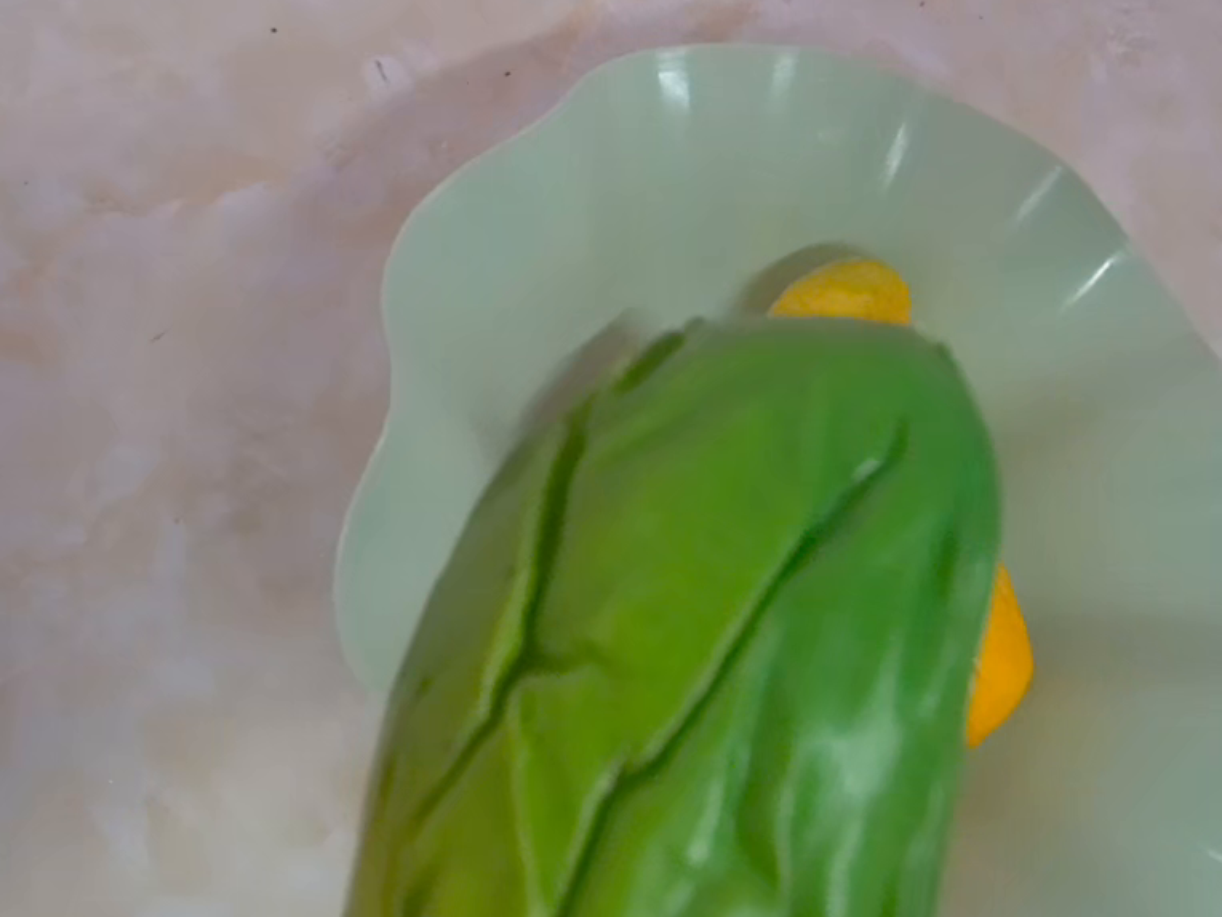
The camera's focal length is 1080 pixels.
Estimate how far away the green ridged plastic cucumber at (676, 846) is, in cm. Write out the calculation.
Physical span ≈ 3.8 cm
Edges: (368, 814), (941, 874)
Span in pixels = sqrt((941 - 368)^2 + (874 - 814)^2) = 576 px
Depth = focal length * physical span / span in pixels = 1080 * 3.8 / 576 = 7.1 cm
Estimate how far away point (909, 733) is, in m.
0.070
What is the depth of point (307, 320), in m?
0.289
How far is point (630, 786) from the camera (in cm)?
6.7
